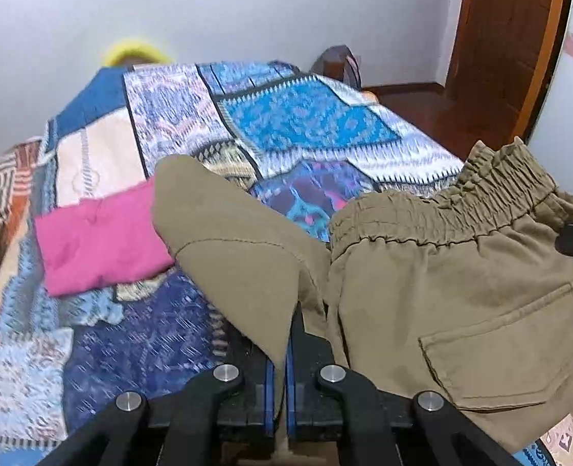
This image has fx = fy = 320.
how much further back is the spot at [195, 34] compared to the quilted bed @ [302, 127]
Give it in mm. Roughly is fine. Tell me briefly. Roughly 672 mm.
What distance separates the spot at [484, 34] from the camera? Give it in mm. Roughly is fine. Answer in a sentence. It's about 1462 mm away.
The spot at [155, 311] is further than the spot at [507, 169] by how much? Give it in mm. Roughly is fine. Answer in a sentence. It's 107 mm deeper.
How far is the spot at [301, 64] from me, looking through this camera? Give it in mm. Roughly is fine. Answer in a sentence. I'd say 1525 mm.
Please verify whether the lens is less than 650 mm from the spot at [65, 149]. Return a boolean. True
What's the camera's distance to the spot at [58, 19]? Give it in mm. Roughly is fine. Answer in a sentence. I'd estimate 791 mm.
Any idea how far the quilted bed @ [302, 127] is from the spot at [507, 169]? Give it in mm. Roughly is fine. Tell me briefly. Best guess: 361 mm.
